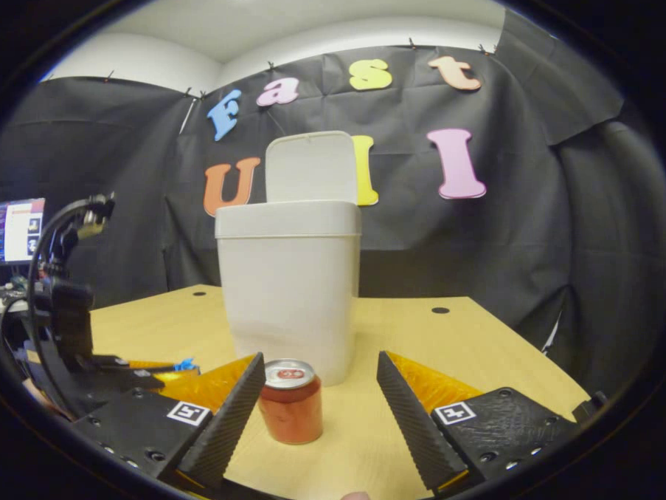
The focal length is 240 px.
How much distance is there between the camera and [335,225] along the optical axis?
28.4 cm

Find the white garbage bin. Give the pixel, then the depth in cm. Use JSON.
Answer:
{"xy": [289, 290], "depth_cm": 29.1}

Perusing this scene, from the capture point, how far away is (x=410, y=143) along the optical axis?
738 millimetres

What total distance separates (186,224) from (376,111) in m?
1.072

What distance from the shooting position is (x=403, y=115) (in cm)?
74.1

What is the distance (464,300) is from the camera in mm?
669

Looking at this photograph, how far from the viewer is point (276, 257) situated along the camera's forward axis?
0.288 m

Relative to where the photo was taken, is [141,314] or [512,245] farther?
[512,245]

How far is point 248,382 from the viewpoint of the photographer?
4.10 inches

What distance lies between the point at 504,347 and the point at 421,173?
0.644m

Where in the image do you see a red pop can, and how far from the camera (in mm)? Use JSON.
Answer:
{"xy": [291, 401], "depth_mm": 161}

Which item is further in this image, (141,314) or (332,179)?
(141,314)

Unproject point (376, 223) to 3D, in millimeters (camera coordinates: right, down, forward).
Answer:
(147, -102, 780)

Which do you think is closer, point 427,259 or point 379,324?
point 379,324

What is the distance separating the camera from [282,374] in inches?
7.40

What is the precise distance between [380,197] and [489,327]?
570 millimetres

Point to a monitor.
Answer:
(12,231)

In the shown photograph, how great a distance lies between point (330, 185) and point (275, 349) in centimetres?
35.6

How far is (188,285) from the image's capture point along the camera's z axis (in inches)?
41.15

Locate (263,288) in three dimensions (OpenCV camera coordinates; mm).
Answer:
(-90, 57, 295)
